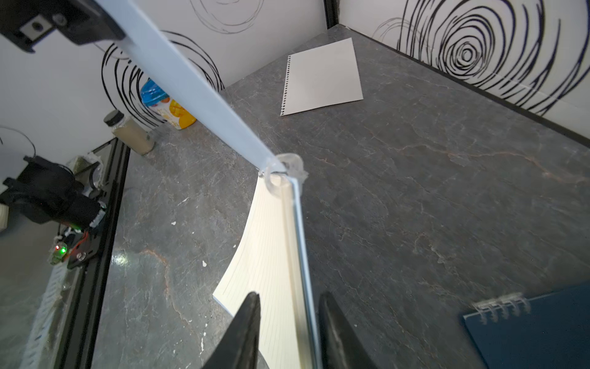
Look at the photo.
the dark navy notebook depth along approach from fingertips: 48 millimeters.
gripper-frame in-plane gripper move to the dark navy notebook: 217 millimeters to the right and 104 millimeters down.
